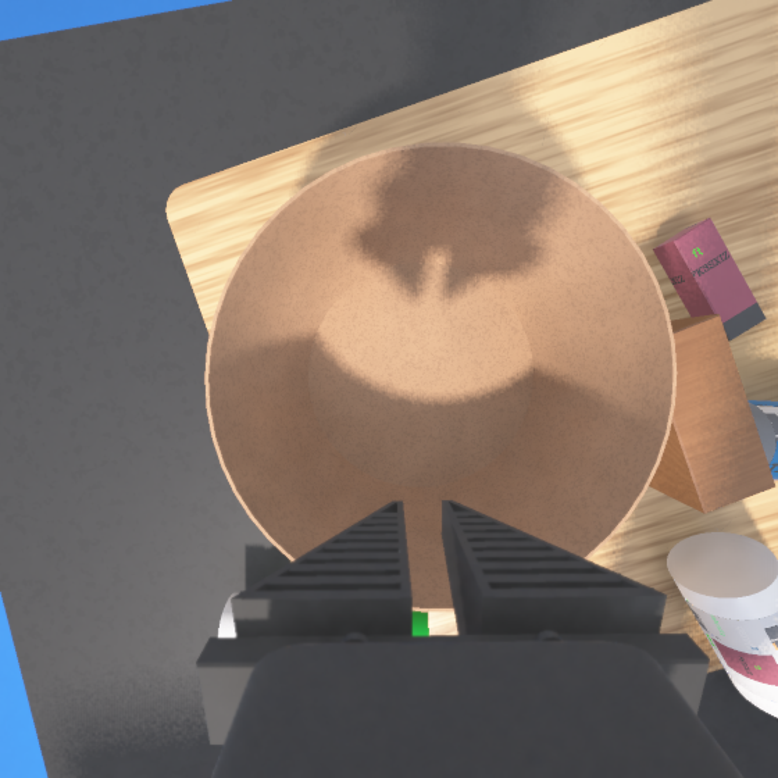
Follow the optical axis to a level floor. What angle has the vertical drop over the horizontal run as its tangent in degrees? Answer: 85
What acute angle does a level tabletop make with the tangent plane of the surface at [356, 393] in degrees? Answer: 0
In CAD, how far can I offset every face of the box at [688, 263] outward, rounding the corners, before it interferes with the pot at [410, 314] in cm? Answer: 8.5
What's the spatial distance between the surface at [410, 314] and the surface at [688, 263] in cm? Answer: 16.7
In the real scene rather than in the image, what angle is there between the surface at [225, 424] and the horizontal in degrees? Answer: 89
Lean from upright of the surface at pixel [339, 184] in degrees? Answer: 1
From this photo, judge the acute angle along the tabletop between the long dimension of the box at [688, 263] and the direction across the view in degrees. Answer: 57
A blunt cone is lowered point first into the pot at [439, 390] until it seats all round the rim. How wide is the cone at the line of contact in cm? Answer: 18.2
